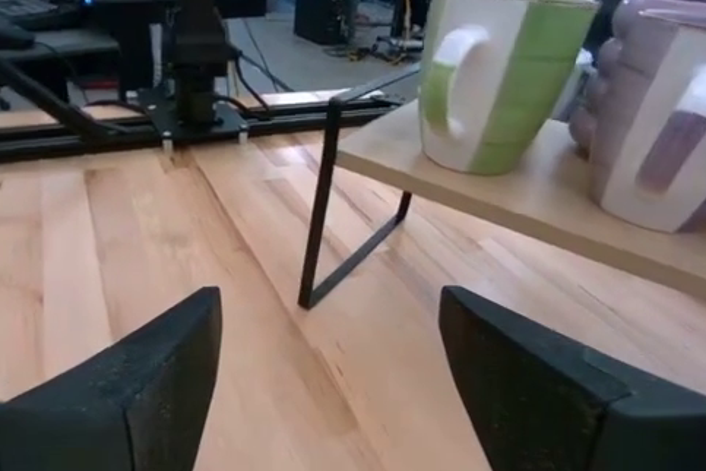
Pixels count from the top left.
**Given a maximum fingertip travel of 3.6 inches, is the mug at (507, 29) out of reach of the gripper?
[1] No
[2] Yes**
[2] Yes

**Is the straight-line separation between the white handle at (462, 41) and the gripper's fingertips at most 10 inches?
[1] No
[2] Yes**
[2] Yes

